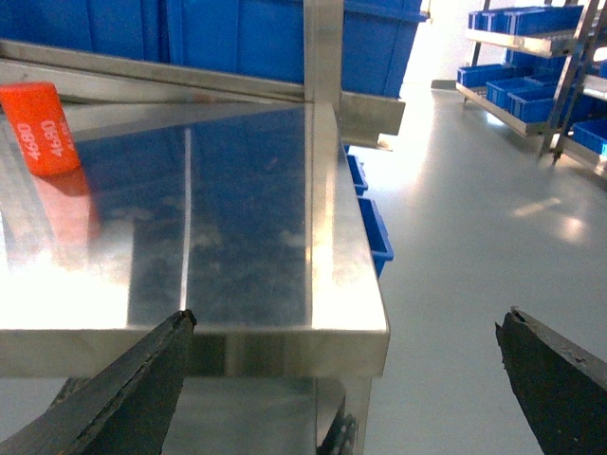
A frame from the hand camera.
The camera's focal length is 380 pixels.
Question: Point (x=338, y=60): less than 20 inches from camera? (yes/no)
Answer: No.

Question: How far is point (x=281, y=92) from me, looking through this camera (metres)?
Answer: 0.721 metres.

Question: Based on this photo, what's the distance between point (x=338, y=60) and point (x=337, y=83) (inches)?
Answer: 1.5 inches.

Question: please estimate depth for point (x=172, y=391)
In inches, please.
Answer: 3.6 inches.

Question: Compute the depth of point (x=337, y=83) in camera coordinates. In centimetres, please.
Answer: 66.1 centimetres.

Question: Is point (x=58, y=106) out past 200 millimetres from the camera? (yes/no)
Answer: Yes.

